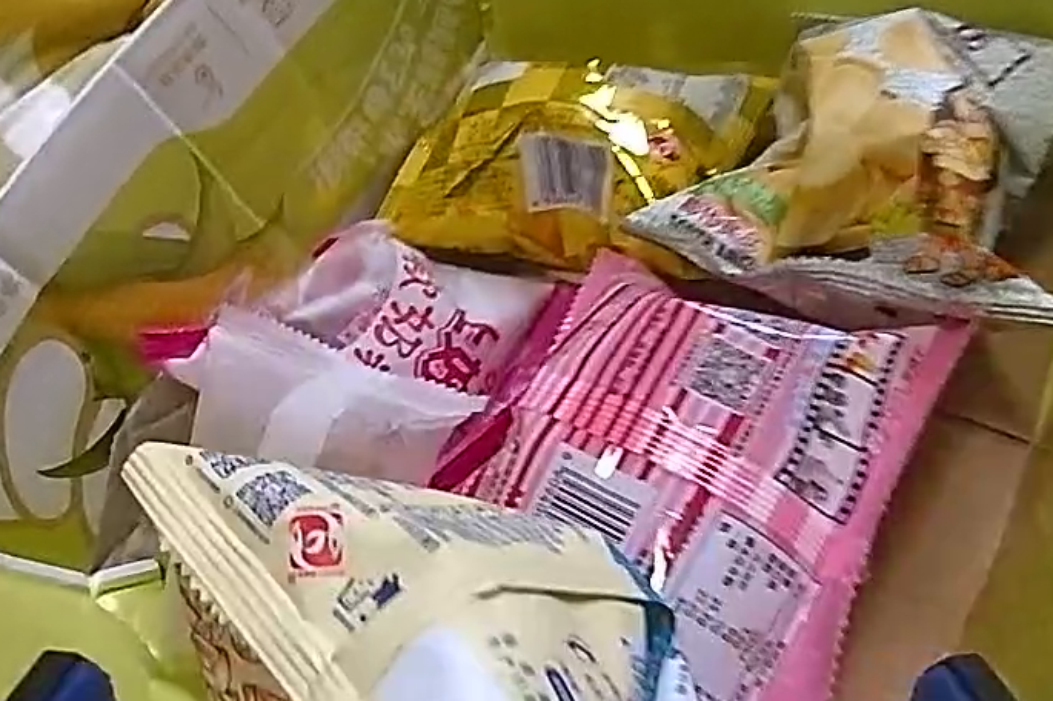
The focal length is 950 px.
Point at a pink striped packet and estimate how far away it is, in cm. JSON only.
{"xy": [729, 448], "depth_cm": 19.1}
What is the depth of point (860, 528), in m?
0.187
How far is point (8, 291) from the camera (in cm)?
22.2
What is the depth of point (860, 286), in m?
0.208
